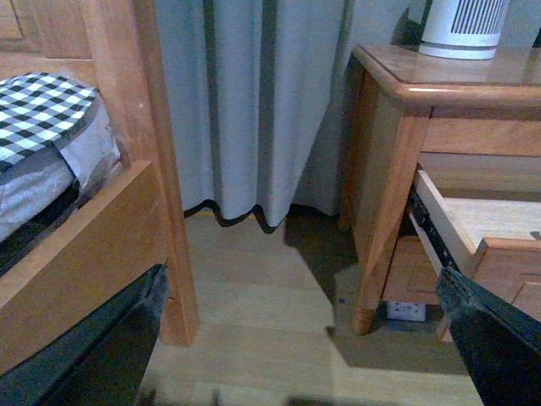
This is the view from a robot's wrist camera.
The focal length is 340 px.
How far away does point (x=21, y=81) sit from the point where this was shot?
36.8 centimeters
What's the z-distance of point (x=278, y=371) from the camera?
61.5 centimeters
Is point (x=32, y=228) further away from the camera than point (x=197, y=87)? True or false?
false
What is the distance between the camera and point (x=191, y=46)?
70.9 centimeters
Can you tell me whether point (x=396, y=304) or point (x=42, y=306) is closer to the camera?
point (x=42, y=306)
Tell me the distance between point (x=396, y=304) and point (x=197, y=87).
64.6 centimeters
